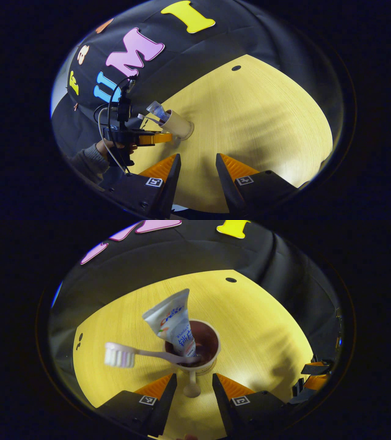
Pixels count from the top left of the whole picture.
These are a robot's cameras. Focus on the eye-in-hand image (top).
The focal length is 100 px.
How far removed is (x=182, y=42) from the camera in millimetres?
387

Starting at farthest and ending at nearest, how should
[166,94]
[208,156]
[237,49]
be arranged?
[166,94] → [237,49] → [208,156]

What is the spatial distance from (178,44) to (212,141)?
53.7 centimetres

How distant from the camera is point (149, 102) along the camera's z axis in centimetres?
75.3

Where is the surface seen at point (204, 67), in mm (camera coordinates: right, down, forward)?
(58, -317, 535)

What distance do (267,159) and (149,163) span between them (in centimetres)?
49.7

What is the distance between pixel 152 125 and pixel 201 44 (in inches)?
26.61

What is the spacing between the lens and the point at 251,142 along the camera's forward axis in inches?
7.54

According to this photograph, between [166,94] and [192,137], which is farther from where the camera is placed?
[166,94]

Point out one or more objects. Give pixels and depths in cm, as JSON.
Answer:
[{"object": "coaster", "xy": [189, 132], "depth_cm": 34.8}]

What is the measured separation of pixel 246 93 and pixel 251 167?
0.25m

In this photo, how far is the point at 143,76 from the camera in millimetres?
536

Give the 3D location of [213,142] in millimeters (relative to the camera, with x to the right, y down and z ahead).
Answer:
(51, 94, 262)

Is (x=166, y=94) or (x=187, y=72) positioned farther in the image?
(x=166, y=94)

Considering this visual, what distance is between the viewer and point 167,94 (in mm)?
703

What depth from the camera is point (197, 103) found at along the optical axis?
0.44 metres

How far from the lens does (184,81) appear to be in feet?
2.03

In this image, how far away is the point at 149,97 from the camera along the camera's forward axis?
70.4cm
